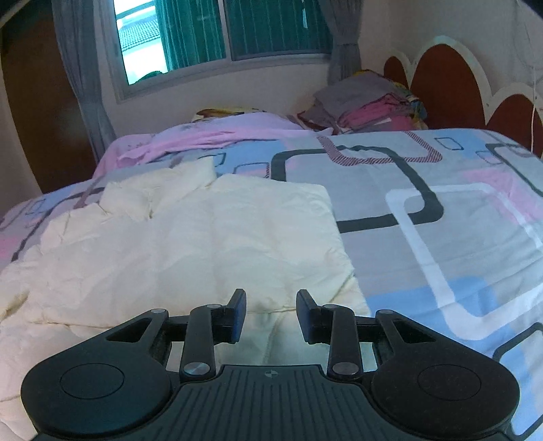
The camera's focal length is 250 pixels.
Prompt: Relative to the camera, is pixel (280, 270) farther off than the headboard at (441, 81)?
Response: No.

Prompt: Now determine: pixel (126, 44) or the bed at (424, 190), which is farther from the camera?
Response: Pixel (126, 44).

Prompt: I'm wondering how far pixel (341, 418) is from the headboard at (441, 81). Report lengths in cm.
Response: It's about 150.5 cm.

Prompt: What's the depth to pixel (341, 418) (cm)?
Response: 4.0 cm or so.

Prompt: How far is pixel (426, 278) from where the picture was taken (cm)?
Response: That's 21.9 cm.

